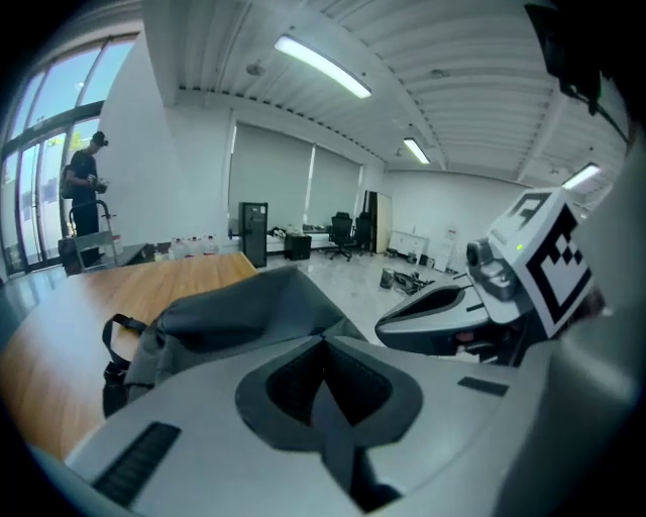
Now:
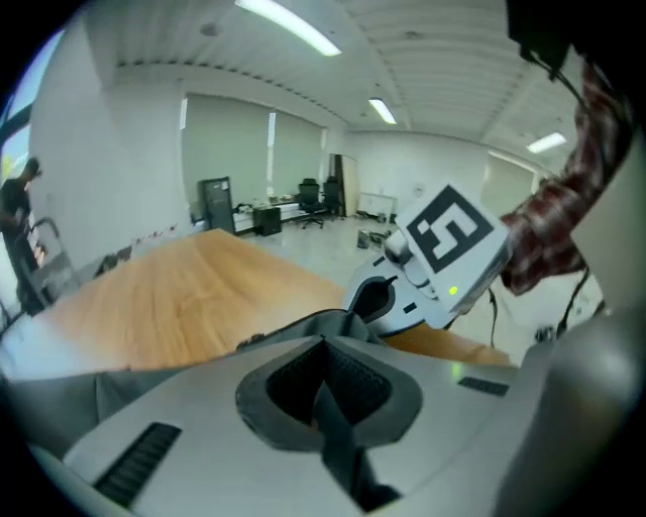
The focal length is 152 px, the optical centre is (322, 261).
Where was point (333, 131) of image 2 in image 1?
[370, 169]
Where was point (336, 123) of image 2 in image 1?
[373, 162]
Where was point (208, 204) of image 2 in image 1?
[246, 223]
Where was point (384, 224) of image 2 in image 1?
[413, 265]
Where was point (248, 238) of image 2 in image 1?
[277, 260]
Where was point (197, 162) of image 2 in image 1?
[241, 184]
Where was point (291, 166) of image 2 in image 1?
[327, 198]
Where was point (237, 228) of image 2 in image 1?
[268, 249]
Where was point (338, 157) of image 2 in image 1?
[373, 194]
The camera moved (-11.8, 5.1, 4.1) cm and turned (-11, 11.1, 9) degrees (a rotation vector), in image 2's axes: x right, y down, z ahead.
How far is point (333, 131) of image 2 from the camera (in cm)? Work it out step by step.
In image 1: (370, 169)
Lens distortion: too large to triangulate
Depth by eye ≈ 381.6 cm
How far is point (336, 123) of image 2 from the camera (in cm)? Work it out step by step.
In image 1: (373, 162)
Lens distortion: too large to triangulate
Depth by eye ≈ 376.2 cm
